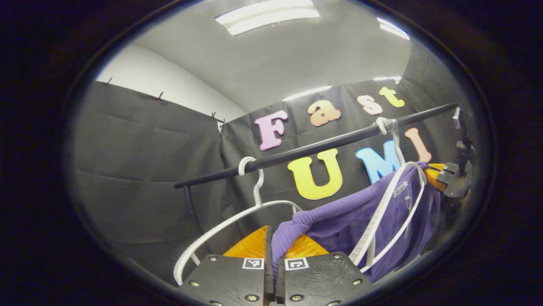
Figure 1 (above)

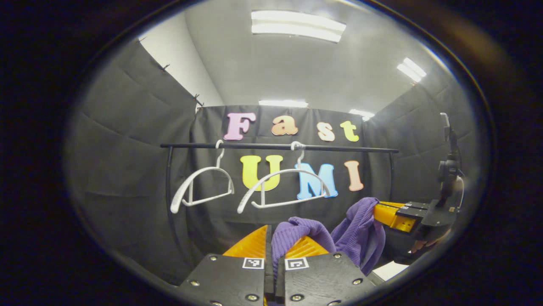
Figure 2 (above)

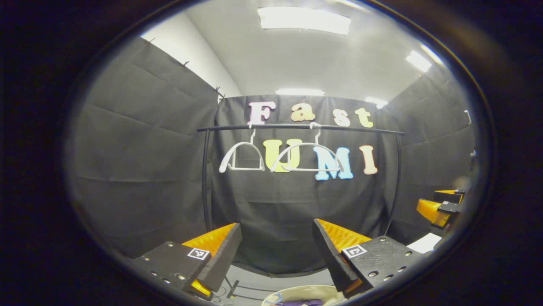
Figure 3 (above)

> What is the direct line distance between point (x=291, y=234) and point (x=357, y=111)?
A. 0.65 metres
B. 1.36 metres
B
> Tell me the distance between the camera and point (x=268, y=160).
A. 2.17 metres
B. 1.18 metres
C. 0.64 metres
B
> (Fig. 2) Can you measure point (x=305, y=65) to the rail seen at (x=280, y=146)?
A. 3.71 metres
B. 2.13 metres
B
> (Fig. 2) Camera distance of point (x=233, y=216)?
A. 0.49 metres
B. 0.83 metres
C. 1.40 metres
B
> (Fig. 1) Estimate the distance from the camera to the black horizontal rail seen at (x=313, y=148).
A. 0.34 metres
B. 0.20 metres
B
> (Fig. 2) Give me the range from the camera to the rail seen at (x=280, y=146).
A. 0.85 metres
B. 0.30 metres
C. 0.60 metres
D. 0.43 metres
D
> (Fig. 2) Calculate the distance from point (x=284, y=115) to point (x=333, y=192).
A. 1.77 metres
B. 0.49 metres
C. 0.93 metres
C
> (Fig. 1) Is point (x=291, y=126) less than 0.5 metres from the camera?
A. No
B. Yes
A
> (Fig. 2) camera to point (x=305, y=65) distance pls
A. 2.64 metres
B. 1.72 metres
B
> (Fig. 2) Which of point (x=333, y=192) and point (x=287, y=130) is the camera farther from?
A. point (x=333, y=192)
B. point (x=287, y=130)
B
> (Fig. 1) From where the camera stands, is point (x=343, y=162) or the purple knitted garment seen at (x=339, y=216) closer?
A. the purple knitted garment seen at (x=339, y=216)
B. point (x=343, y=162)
A
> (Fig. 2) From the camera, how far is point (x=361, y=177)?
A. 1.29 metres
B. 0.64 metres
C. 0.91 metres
C
